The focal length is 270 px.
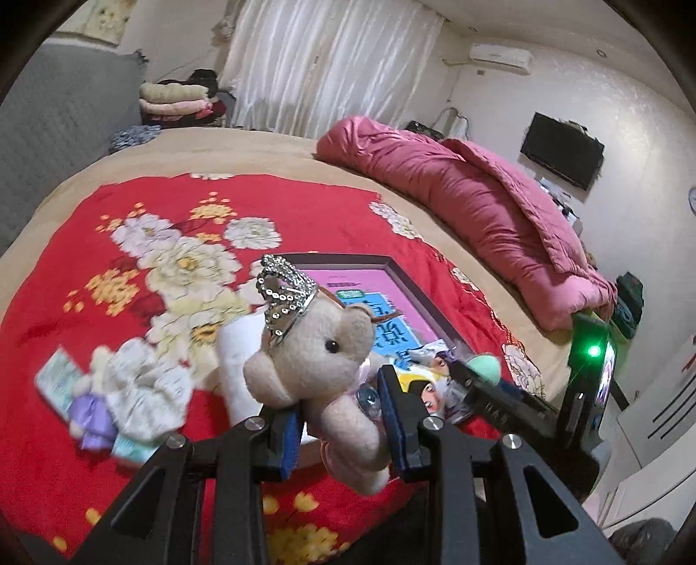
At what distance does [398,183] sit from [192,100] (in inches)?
59.56

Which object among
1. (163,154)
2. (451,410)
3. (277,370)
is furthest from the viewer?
(163,154)

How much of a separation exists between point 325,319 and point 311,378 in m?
0.02

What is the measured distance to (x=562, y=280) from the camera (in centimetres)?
50.0

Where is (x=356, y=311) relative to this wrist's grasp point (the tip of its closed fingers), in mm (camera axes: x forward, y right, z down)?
(-37, 4, -32)

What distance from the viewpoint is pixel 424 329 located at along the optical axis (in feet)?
1.31

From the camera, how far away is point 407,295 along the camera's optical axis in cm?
44.9

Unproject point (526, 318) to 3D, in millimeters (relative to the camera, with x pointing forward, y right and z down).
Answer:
(554, 449, 37)

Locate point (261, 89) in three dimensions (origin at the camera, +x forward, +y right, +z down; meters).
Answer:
(1.909, -0.833, -2.122)

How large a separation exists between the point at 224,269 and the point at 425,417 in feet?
1.20

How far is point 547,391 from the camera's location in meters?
0.39

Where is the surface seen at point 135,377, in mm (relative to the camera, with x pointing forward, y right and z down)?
(169, -178, 63)

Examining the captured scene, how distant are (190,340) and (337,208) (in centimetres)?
51.0

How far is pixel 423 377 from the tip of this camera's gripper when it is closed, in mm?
173

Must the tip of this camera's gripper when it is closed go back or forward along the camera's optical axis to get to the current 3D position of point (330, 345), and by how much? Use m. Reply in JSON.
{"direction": "back", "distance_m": 0.042}

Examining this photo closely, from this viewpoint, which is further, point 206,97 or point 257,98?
point 257,98

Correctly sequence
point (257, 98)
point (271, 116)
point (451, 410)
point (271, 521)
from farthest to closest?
1. point (271, 116)
2. point (257, 98)
3. point (451, 410)
4. point (271, 521)

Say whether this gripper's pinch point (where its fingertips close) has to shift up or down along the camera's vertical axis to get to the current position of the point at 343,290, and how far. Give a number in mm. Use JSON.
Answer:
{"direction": "up", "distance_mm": 54}

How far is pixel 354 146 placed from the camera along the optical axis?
100.9 centimetres

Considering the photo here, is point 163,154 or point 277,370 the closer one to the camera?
point 277,370

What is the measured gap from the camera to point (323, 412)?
8.7cm

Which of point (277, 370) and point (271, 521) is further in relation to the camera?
point (271, 521)

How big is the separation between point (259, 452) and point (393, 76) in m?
3.49

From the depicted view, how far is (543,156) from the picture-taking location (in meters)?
1.63

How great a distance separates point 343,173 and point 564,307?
942 millimetres

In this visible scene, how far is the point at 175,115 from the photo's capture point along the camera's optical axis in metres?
1.16

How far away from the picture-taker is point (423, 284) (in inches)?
19.34
